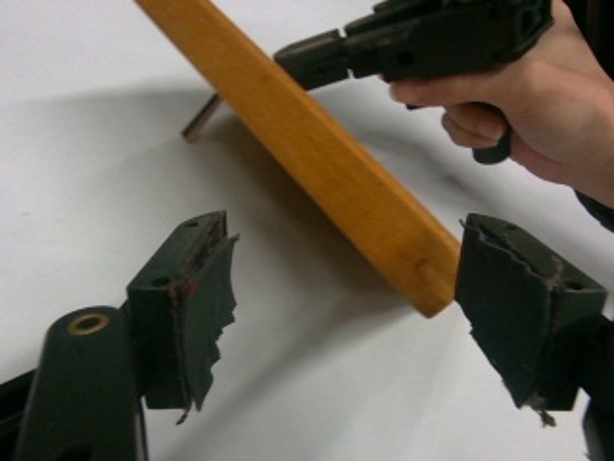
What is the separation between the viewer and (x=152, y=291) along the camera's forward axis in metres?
0.068

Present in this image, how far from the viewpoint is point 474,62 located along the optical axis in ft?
0.600

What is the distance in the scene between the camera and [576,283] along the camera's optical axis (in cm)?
7.3

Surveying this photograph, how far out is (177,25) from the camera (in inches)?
5.95

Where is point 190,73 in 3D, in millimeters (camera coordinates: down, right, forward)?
(-100, -74, 264)

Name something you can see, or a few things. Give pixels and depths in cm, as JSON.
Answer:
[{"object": "thin metal stand leg", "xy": [202, 116], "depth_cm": 23.2}]

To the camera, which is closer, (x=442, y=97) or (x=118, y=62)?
(x=442, y=97)

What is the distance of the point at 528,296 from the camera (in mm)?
77

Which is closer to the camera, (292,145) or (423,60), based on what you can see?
(292,145)

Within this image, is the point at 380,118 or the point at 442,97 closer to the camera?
the point at 442,97

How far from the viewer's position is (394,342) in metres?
0.192

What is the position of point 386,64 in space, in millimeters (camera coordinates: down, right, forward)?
(-77, 37, 193)

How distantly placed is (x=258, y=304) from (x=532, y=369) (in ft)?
0.399

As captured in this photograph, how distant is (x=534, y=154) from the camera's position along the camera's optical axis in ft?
0.721

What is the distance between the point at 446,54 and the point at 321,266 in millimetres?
112

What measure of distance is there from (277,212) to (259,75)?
0.094 meters

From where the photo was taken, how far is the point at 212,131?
23.8 centimetres

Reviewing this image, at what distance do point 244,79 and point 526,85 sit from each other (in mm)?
128
